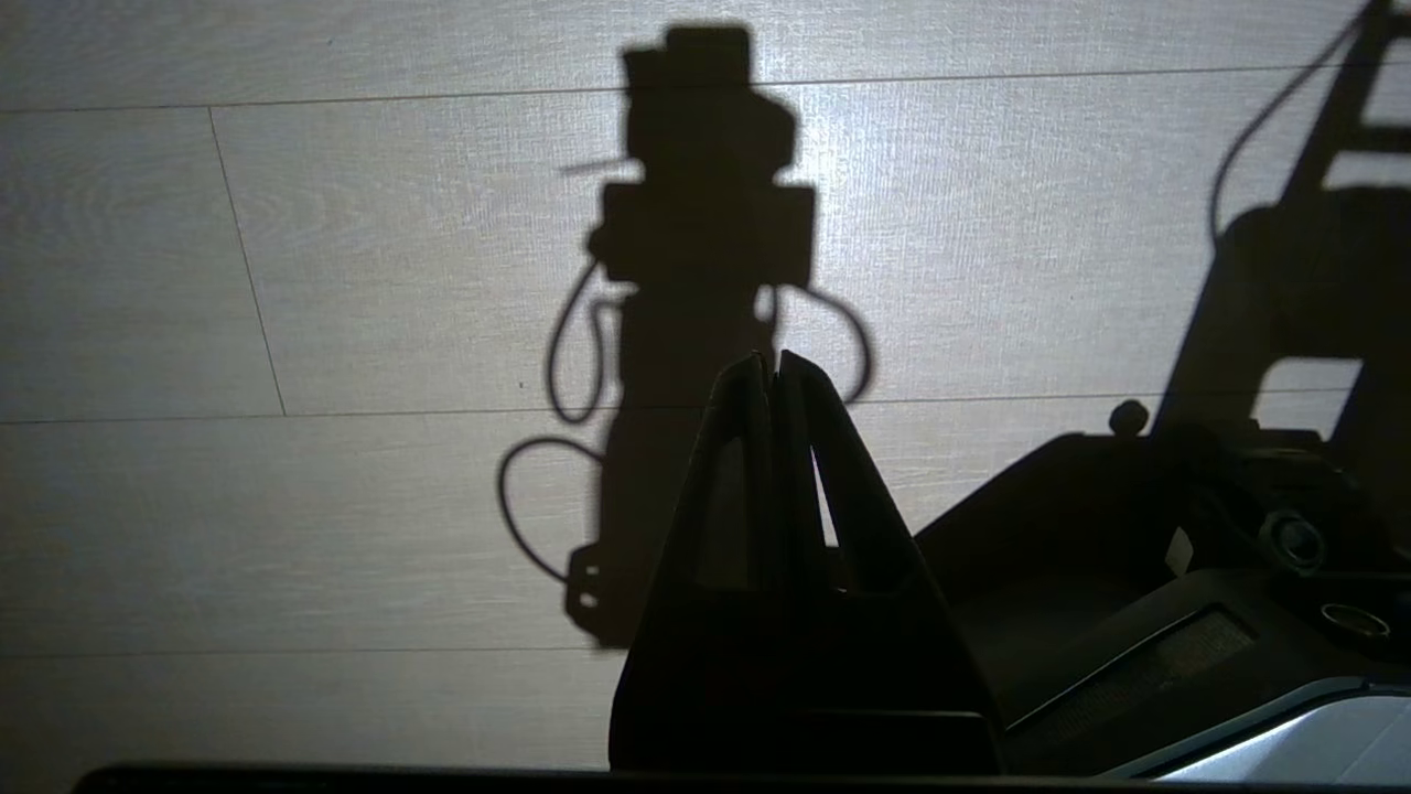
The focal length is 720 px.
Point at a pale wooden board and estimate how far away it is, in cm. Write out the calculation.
Position in the image: (129, 326)
Endpoints: (131, 111), (140, 415)
Apparent span = √((140 − 131)² + (415 − 111)²) = 304 px
Actual span ≈ 20.0 cm
Distance = focal length × actual span ÷ apparent span = 720 × 20.0 ÷ 304 = 47.4 cm
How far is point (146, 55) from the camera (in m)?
0.413
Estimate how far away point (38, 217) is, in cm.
44.8
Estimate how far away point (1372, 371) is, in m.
0.464
